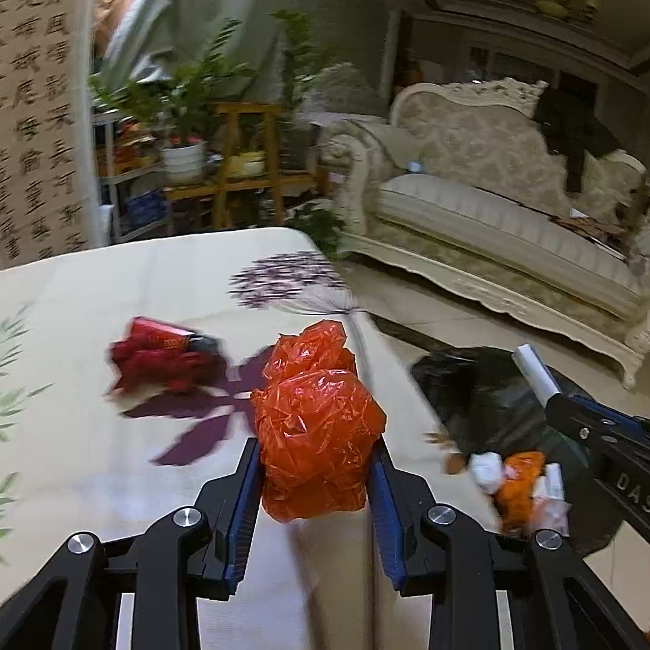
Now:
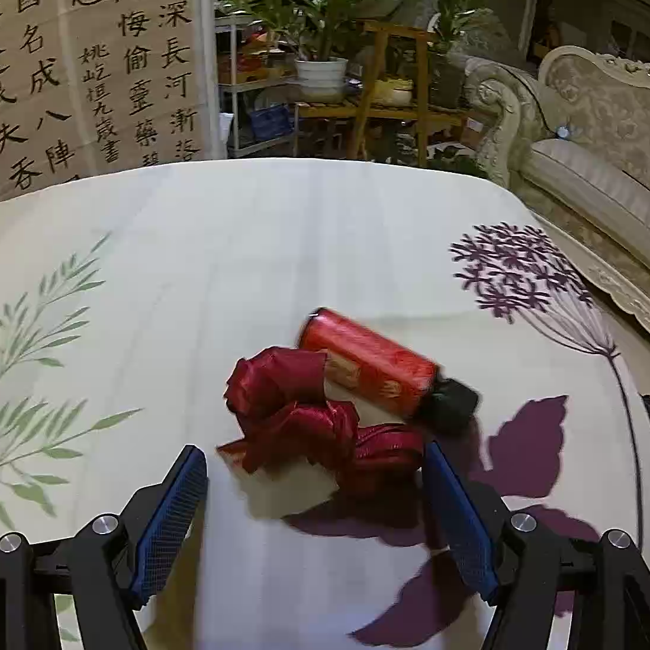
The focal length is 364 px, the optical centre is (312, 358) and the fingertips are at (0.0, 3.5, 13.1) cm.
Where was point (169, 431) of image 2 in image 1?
[69, 392]
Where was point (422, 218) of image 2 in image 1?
[219, 264]
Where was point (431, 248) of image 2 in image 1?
[219, 281]
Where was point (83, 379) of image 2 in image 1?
[21, 378]
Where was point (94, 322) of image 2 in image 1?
[26, 350]
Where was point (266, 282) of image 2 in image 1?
[119, 315]
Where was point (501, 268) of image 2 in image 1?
[266, 281]
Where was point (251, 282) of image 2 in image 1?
[111, 316]
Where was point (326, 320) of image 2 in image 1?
[141, 321]
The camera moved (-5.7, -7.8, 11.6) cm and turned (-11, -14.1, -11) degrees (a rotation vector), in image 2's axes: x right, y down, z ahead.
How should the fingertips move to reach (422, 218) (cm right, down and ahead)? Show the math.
Match in image 1: (219, 264)
Lens distortion: too large to triangulate
Depth ~ 22.4 cm
Right of the camera ~ 7.4 cm
Down from the camera ~ -9.4 cm
From the fingertips = (right, down, depth) - fingertips = (7.4, -9.4, 22.4) - (0.0, 3.5, 13.1) = (7.4, -12.9, 9.3) cm
Between the fingers? no
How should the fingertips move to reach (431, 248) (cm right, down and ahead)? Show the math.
Match in image 1: (219, 281)
Lens distortion: too large to triangulate
Depth ~ 20.3 cm
Right of the camera ~ 7.1 cm
Down from the camera ~ -6.5 cm
From the fingertips = (right, down, depth) - fingertips = (7.1, -6.5, 20.3) - (0.0, 3.5, 13.1) = (7.1, -10.0, 7.2) cm
Between the fingers? no
